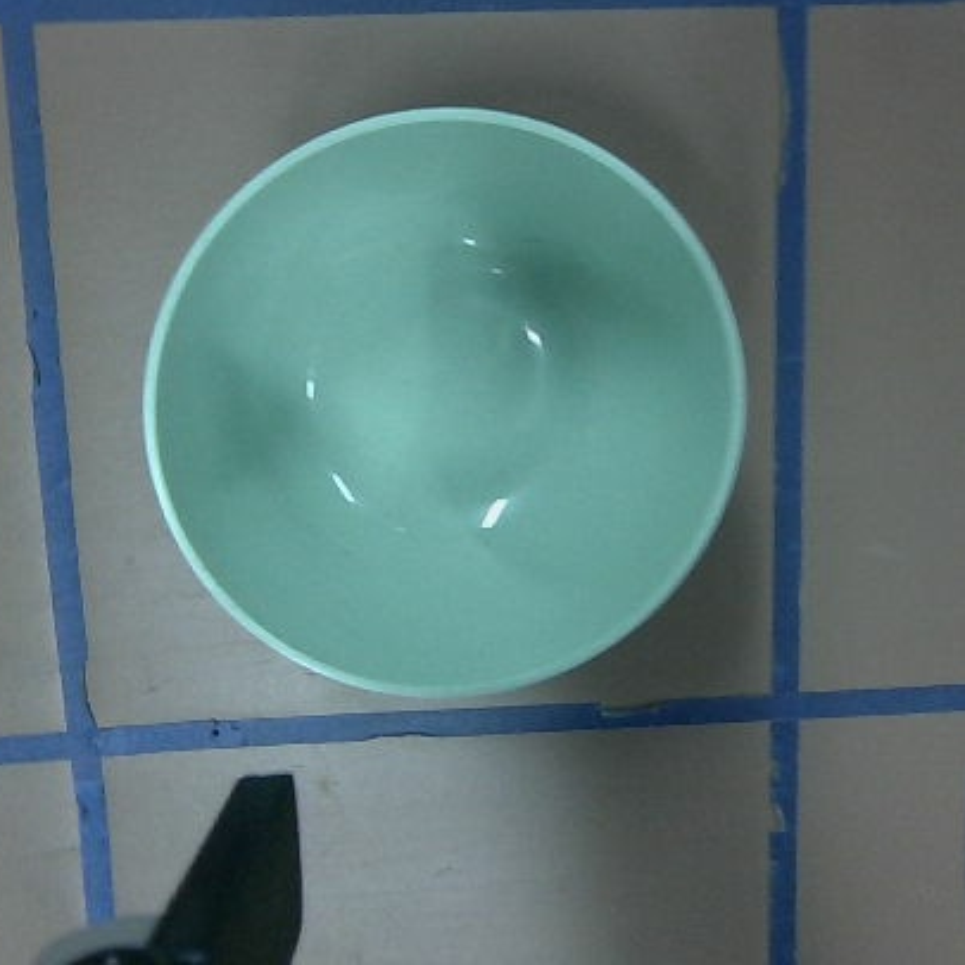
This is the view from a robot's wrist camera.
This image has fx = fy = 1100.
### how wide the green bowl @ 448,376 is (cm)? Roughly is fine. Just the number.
15

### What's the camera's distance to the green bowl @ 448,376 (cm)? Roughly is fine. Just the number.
35

